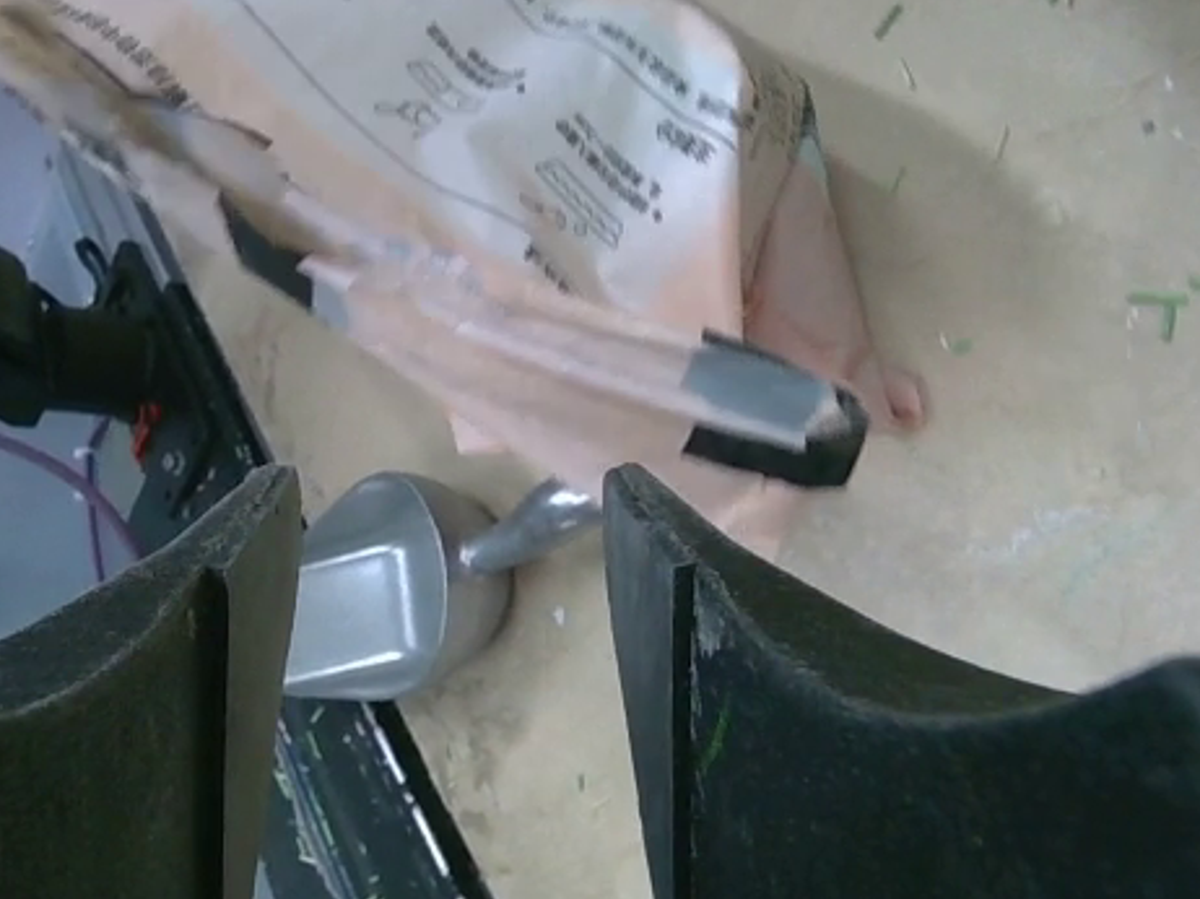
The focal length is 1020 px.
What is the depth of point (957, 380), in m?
0.26
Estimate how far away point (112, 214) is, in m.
0.71
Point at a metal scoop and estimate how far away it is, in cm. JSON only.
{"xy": [403, 580], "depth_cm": 35.9}
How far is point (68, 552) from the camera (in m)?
0.71
